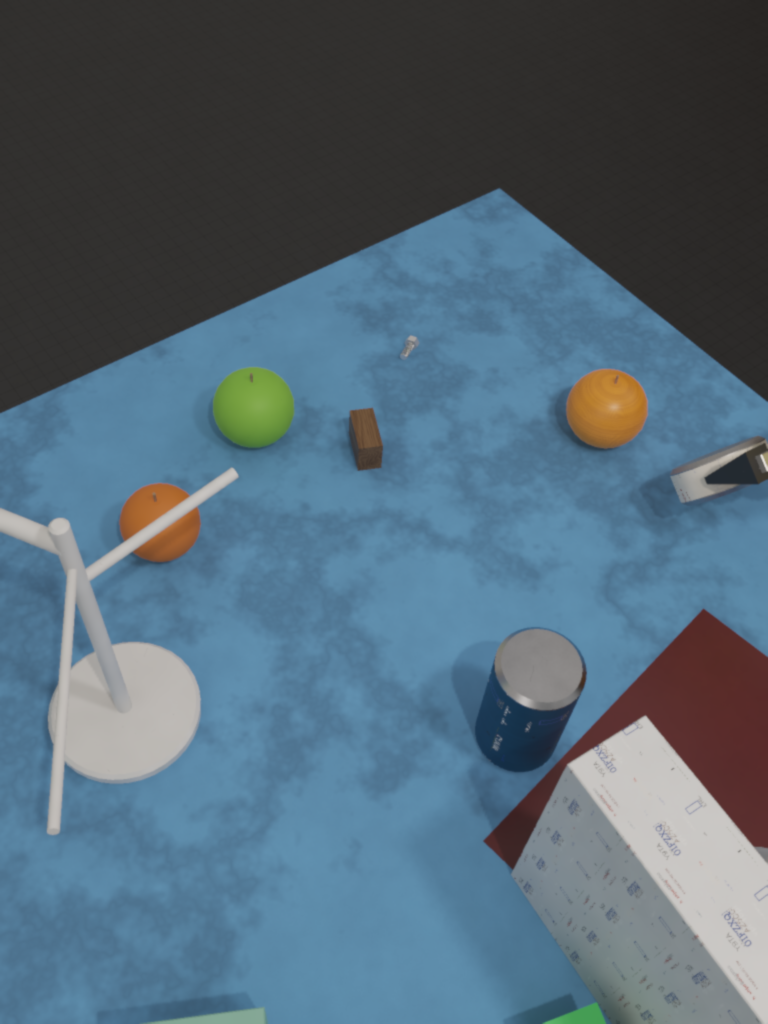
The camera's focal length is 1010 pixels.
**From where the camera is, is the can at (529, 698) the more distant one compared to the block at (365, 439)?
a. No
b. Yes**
a.

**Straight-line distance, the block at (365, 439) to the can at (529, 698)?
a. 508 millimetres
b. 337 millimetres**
b.

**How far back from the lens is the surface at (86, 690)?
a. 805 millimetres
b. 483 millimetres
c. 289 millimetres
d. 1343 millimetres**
a.

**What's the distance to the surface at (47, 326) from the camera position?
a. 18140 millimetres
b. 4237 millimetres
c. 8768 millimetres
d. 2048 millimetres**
d.

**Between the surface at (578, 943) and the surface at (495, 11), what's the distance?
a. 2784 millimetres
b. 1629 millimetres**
a.

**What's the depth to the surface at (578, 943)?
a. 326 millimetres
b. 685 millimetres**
b.

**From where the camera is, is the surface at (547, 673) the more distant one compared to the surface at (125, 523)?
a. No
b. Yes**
a.

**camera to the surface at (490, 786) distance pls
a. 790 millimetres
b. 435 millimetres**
a.

